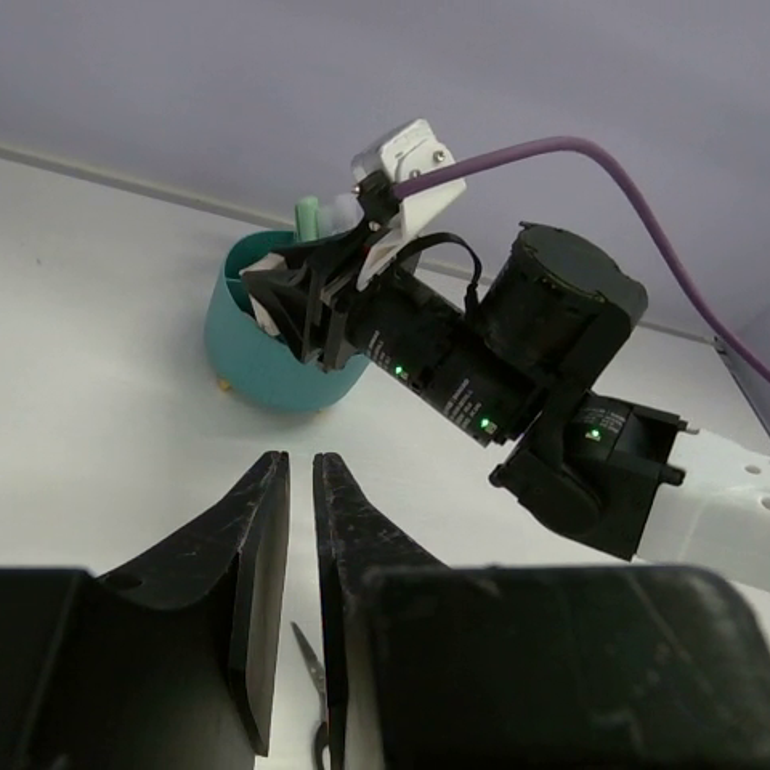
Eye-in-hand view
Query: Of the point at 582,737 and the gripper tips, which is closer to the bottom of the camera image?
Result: The point at 582,737
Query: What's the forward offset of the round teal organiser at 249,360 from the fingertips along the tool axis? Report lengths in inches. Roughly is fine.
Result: About 10 in
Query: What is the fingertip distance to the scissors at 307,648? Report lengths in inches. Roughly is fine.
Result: About 13 in
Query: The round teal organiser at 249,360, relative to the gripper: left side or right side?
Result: Left
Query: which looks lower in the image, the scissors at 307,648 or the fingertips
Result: The scissors at 307,648
